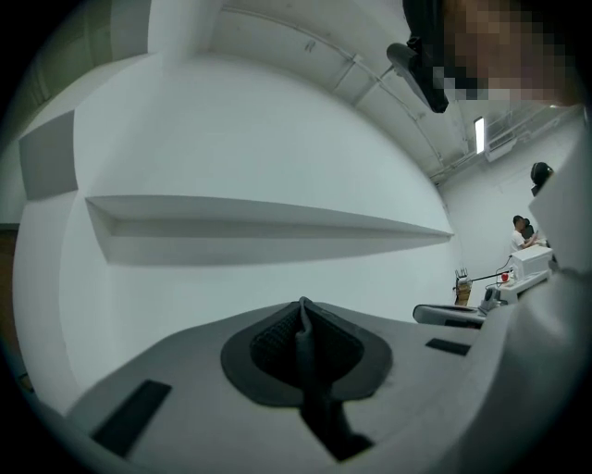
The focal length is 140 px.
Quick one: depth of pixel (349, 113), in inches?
37.4 inches.
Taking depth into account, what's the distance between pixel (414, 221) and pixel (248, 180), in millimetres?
1078 millimetres.
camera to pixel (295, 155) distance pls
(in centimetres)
45.9 centimetres.
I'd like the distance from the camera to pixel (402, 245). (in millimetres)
929 millimetres.
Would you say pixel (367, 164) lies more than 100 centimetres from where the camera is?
No.
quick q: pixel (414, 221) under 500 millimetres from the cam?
No.
